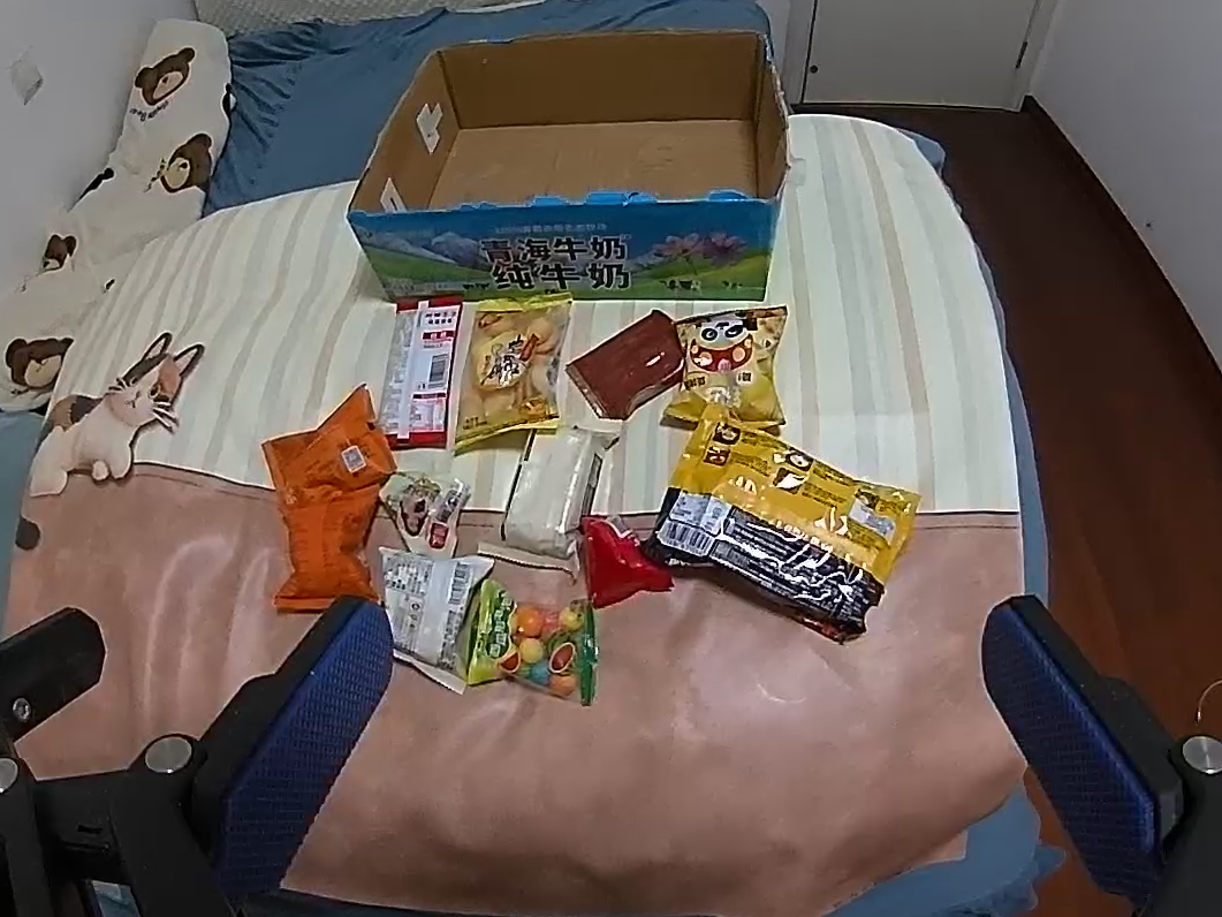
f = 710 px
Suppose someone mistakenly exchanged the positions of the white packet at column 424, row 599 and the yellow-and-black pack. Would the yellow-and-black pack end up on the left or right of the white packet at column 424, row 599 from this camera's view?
Left
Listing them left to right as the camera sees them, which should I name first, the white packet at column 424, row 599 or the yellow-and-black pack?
The white packet
